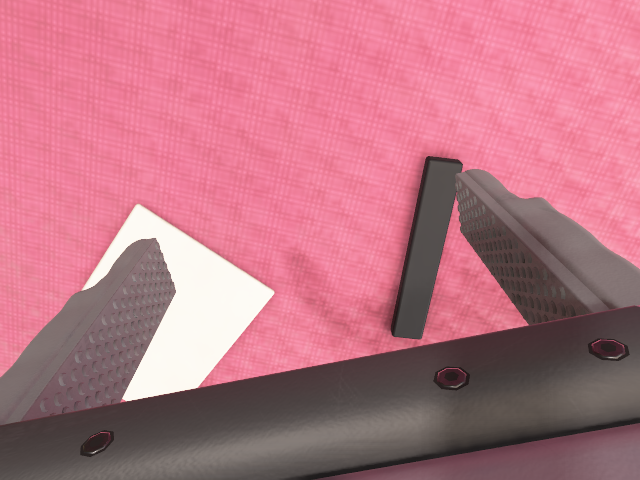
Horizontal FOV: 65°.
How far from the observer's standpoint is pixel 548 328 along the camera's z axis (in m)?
0.072

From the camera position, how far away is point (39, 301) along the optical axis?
0.357 meters

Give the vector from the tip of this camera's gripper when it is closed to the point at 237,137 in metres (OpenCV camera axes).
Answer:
(-0.047, -0.062, 0.123)

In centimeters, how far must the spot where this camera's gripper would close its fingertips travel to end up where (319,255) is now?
15.5

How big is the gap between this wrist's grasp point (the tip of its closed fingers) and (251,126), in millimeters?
143

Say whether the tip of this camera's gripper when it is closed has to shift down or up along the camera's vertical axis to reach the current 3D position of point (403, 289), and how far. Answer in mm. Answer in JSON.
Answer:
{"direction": "down", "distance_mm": 35}

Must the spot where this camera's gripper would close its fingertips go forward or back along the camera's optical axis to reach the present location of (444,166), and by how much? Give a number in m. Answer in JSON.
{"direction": "forward", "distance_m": 0.118}

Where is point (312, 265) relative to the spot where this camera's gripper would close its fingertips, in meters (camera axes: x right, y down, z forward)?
(-0.001, 0.019, 0.158)

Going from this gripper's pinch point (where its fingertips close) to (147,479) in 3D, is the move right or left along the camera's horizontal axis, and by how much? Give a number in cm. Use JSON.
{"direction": "left", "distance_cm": 1.8}

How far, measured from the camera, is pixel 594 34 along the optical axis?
284 millimetres

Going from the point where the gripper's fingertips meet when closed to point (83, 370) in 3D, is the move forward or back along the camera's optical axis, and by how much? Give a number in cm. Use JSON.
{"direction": "back", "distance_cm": 6.4}

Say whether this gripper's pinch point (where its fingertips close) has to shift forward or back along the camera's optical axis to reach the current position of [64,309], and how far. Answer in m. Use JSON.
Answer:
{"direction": "back", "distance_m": 0.044}

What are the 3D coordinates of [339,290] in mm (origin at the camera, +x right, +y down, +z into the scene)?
(14, 36, 351)

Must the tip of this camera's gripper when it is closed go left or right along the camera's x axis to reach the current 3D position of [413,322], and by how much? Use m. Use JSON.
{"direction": "right", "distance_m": 0.069}

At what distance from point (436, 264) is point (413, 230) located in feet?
0.095

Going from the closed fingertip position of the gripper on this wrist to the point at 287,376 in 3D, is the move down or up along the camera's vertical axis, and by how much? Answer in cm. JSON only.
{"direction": "down", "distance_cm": 2.2}

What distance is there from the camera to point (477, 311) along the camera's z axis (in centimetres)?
35.7

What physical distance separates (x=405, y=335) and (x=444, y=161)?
0.126m

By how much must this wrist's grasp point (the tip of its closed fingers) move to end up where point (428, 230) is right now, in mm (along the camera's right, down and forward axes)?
(74, -4, 135)

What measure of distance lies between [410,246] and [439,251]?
19mm
